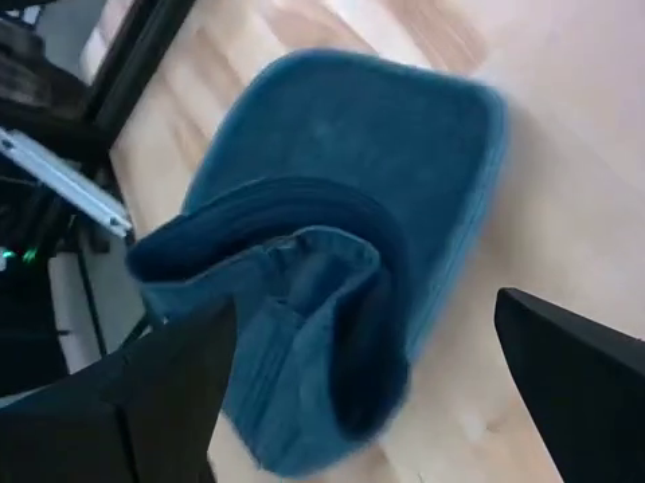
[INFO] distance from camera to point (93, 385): 0.063 meters
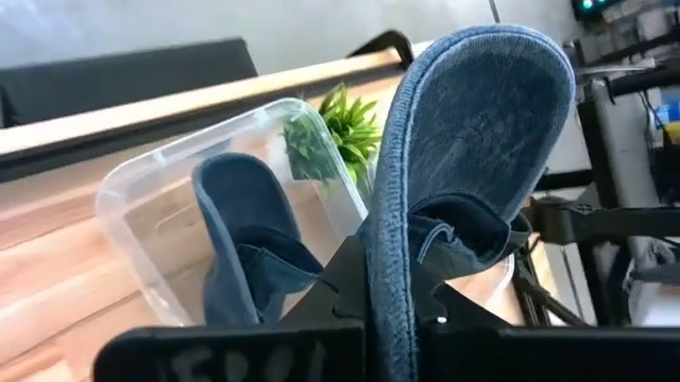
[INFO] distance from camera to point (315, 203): 0.469 meters
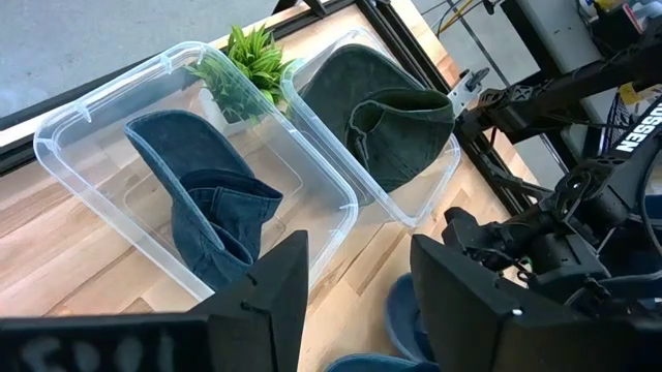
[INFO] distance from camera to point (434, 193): 0.455 meters
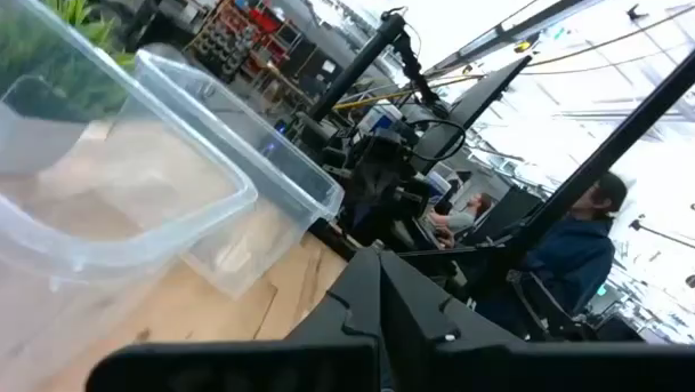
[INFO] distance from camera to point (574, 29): 3.559 meters
